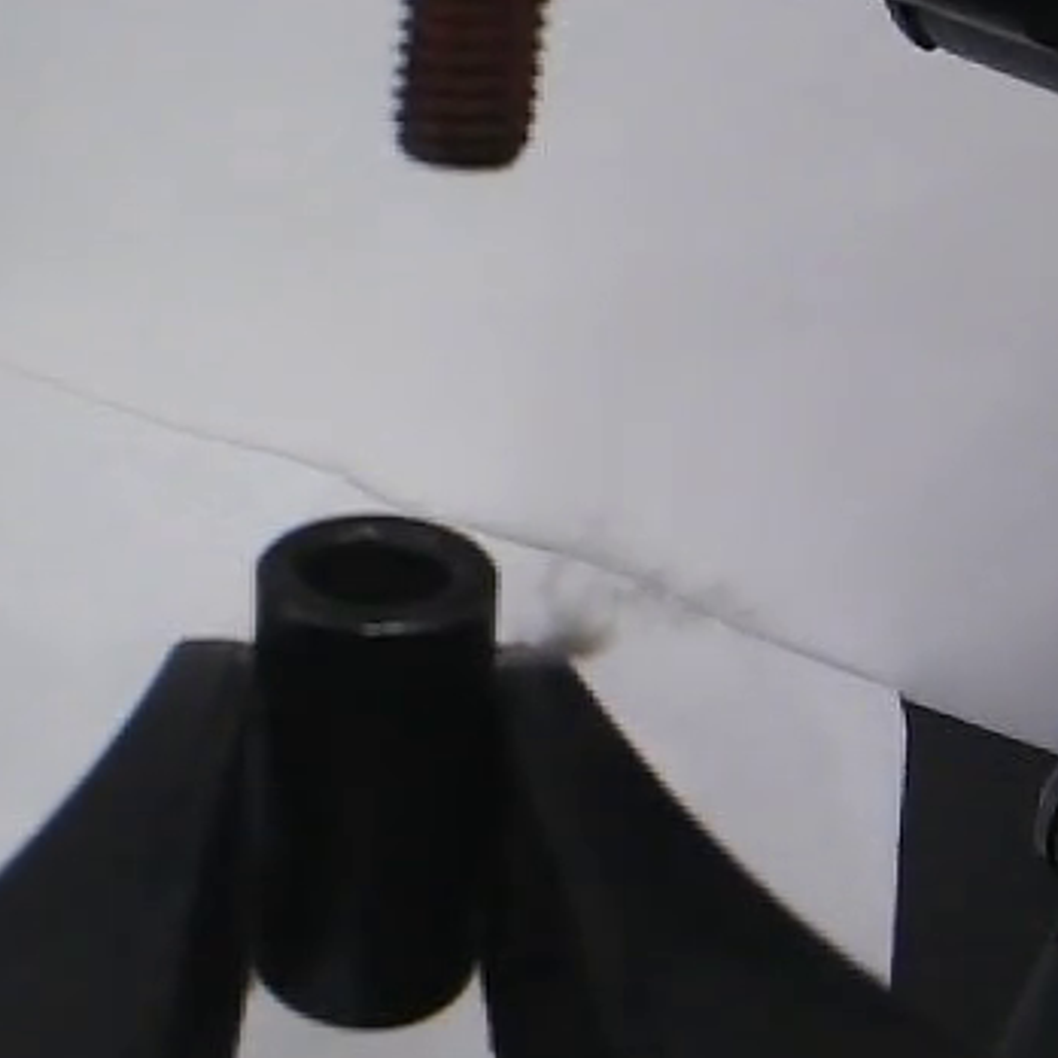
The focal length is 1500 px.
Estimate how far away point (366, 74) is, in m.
0.709
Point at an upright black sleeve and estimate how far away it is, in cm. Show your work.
Pixel: (378, 798)
Edges: (376, 517), (381, 1028)
Size in the image = √((381 − 376)² + (1028 − 517)²) = 511 px
Real size ≈ 3.6 cm
Distance from the camera = focal length × real size / size in the image = 1500 × 3.6 / 511 = 10.6 cm
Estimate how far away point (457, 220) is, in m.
0.725
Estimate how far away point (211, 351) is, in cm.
81.0
